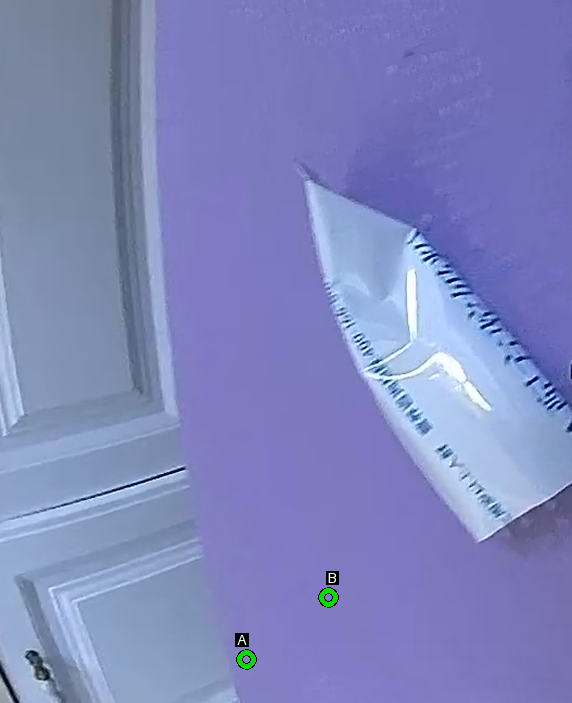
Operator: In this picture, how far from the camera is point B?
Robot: 0.258 meters
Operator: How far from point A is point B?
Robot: 0.119 meters
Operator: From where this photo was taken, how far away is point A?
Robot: 0.344 meters
